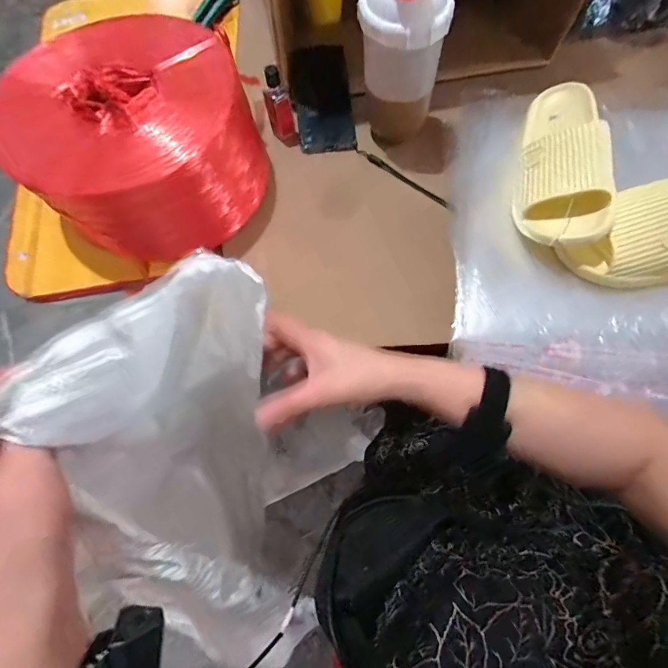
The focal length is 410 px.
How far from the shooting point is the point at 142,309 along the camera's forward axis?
0.787 ft

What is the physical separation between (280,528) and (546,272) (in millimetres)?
821

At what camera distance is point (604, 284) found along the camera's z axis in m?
0.452

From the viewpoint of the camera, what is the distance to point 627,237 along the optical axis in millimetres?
435

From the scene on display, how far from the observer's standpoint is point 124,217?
48.8 centimetres

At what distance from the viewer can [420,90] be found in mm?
499

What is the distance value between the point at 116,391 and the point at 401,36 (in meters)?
0.428

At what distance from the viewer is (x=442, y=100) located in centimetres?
58.4

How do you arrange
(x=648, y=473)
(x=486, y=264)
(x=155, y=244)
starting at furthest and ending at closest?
(x=155, y=244) → (x=486, y=264) → (x=648, y=473)

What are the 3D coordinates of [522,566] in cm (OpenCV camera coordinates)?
(11.6, 14.3, 23.5)

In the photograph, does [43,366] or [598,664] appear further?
[43,366]

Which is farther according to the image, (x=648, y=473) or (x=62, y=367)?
(x=648, y=473)

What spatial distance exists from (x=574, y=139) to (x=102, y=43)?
55.0 cm

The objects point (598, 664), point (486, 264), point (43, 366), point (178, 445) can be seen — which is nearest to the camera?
point (598, 664)

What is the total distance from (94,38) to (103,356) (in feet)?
1.530

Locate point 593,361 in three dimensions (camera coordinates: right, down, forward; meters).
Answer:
(0.286, 0.031, 0.430)

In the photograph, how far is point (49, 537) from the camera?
0.242 m

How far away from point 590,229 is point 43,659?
1.902ft

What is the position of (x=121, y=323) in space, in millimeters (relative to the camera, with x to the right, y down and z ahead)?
(-119, -5, 238)

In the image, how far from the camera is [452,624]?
0.675ft

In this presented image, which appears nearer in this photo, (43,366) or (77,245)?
(43,366)

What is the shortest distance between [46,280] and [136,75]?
10.55 inches

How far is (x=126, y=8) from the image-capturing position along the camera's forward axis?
765 millimetres
